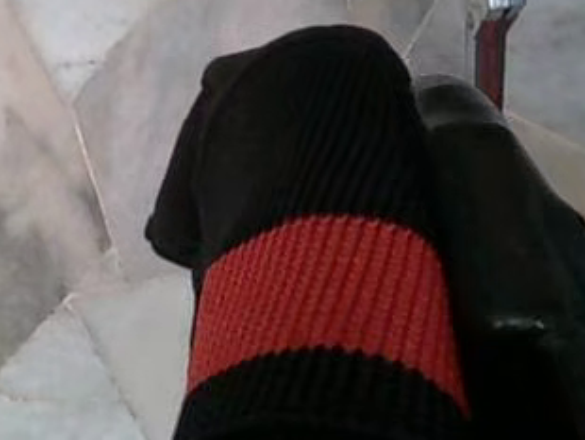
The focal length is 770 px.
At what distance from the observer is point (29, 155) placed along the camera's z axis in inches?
29.28

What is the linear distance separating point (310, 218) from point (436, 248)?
0.041 feet

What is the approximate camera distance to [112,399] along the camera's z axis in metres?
0.686

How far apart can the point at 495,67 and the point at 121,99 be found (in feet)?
1.376

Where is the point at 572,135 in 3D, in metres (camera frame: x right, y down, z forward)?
(0.270, -0.082, 0.733)

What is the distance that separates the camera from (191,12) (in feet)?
2.535

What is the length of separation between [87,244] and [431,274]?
68.6cm

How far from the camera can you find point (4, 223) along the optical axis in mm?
729

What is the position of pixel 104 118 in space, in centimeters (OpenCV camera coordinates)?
(-18.8, -10.2, 75.0)

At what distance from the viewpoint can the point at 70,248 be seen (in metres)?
0.720

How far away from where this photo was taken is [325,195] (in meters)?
0.064

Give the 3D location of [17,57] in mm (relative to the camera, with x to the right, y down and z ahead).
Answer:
(-286, -169, 770)

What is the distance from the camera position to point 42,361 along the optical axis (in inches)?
27.40

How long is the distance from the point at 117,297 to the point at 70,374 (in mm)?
78

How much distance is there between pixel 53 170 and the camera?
73.9 cm

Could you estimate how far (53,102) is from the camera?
75.6 cm
